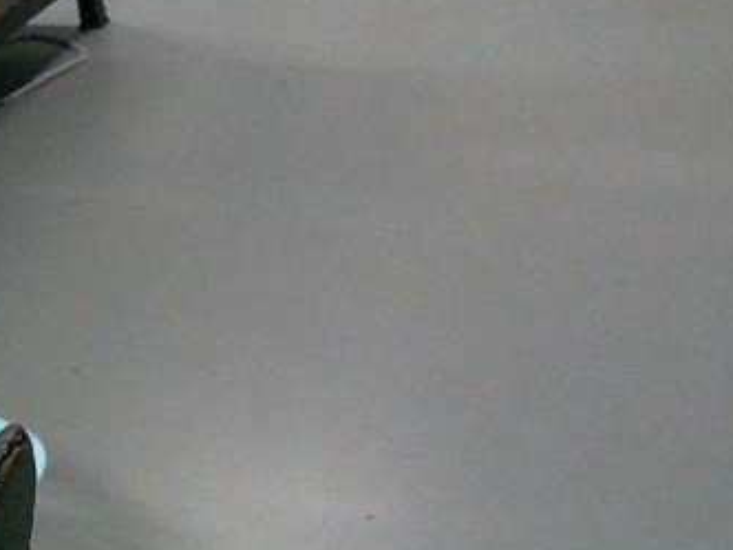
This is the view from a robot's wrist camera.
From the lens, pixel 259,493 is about 0.777 m away.
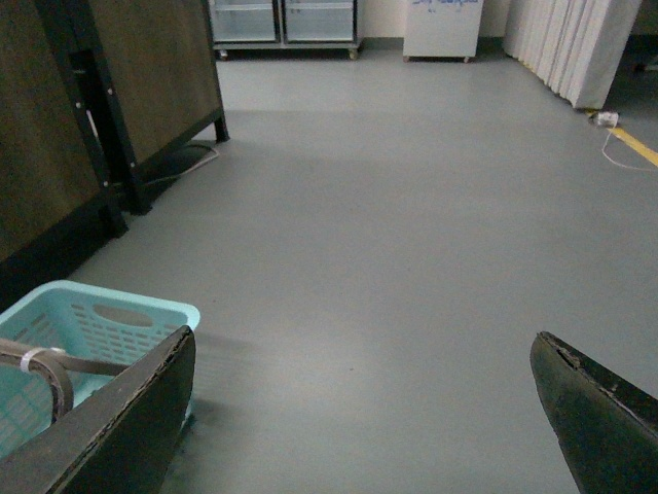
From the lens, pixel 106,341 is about 0.656 m away.
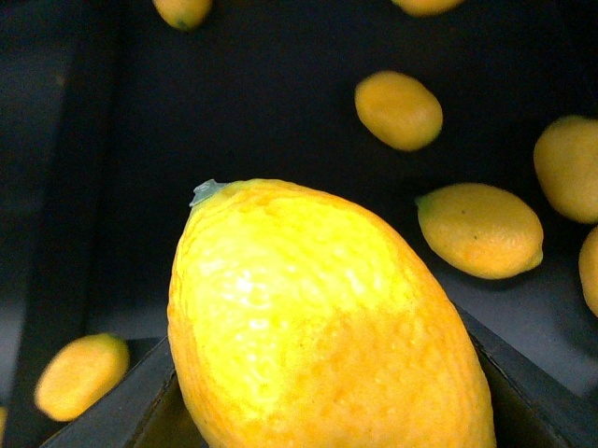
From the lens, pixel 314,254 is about 0.063 m away.
